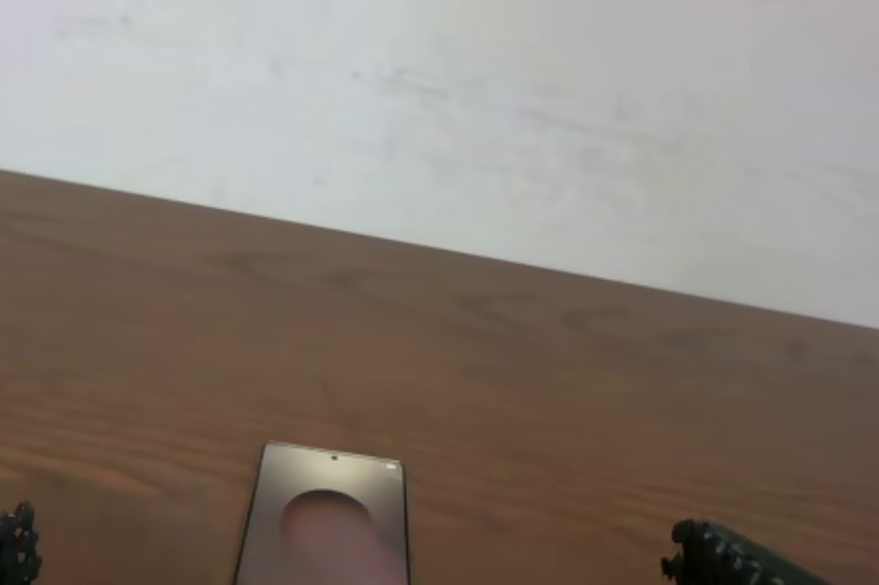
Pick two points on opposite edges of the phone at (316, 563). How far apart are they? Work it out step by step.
Actual span ~ 7.8 cm
Edge pixels: (238, 563), (407, 563)
Span in pixels = 407 - 238 = 169 px
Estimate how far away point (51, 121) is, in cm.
54.8
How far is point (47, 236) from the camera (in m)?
0.491
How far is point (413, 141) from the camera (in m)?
0.579
